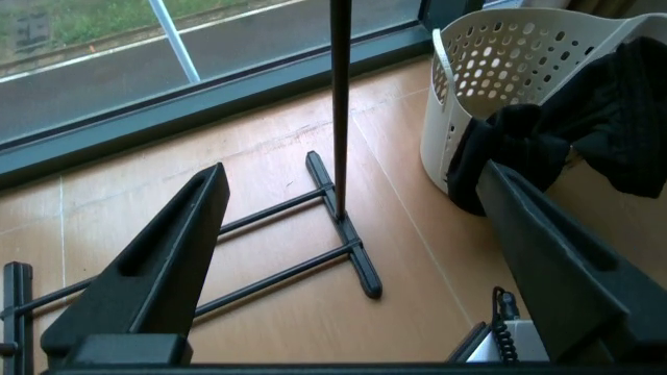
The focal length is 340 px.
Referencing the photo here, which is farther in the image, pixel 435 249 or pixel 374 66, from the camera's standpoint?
pixel 374 66

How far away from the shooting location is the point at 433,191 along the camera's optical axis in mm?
899

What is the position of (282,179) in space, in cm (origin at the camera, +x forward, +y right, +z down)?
(92.7, -13.4, -2.3)

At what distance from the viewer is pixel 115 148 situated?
95.8 cm

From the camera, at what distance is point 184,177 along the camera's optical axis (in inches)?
36.81

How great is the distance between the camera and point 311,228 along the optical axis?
2.814ft

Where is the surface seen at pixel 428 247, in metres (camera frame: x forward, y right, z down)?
(0.826, 0.235, 0.144)

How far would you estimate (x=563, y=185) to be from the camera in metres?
0.90

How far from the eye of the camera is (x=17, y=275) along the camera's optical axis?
77.1 cm

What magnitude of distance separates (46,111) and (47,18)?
0.31 metres

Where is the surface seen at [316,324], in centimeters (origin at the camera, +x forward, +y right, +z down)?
(76.3, -3.6, 30.7)

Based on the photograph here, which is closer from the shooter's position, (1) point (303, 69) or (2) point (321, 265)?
(2) point (321, 265)

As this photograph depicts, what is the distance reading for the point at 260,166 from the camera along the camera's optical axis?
3.123 feet

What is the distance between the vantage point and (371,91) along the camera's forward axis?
3.542ft

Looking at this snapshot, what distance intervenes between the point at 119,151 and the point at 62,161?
14.6 centimetres

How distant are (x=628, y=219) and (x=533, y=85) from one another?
0.41 meters

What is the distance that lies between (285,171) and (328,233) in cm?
22.1

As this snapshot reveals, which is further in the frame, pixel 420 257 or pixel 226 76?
pixel 226 76

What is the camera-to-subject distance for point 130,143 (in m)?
0.97

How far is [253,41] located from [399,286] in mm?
853

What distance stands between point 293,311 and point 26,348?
572 millimetres
